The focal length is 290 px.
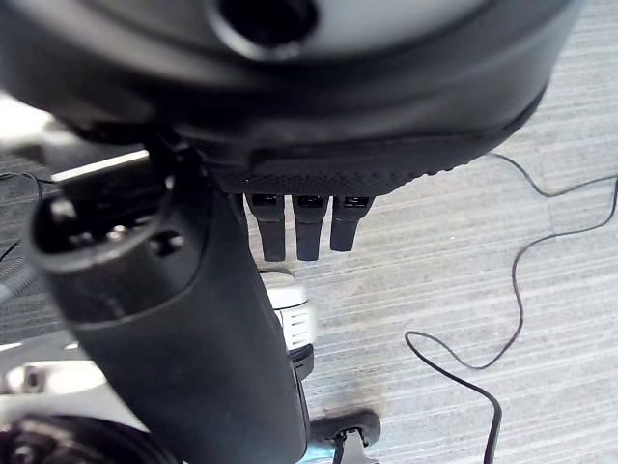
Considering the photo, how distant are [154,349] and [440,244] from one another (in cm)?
63.0

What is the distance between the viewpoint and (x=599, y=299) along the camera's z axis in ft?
2.041

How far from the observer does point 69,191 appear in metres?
0.050

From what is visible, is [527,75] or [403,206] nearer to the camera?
[527,75]

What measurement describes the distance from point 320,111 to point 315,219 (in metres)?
0.091

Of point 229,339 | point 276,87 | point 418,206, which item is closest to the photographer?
point 276,87

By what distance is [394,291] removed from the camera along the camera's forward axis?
0.615 meters

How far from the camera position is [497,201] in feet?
1.996

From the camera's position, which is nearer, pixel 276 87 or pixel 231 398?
pixel 276 87

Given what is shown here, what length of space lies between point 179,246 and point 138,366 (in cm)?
2.8

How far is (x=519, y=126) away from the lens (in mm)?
65

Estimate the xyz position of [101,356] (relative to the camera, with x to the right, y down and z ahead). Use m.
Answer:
(-0.040, 0.022, 0.057)

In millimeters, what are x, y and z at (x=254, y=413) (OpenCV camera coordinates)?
(-15, 48, 81)

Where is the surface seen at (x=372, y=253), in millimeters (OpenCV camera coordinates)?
(137, 25, 614)

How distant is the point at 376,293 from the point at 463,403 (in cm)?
30.6

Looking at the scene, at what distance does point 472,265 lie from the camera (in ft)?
2.001

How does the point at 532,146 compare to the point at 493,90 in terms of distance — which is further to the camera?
the point at 532,146

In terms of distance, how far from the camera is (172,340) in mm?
61

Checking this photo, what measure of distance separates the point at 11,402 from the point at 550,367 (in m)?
0.852

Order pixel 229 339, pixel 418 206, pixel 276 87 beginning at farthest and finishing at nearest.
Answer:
pixel 418 206 > pixel 229 339 > pixel 276 87

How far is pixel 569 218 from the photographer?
0.614 metres

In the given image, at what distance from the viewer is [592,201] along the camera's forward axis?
0.614 m

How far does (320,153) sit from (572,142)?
0.805 m
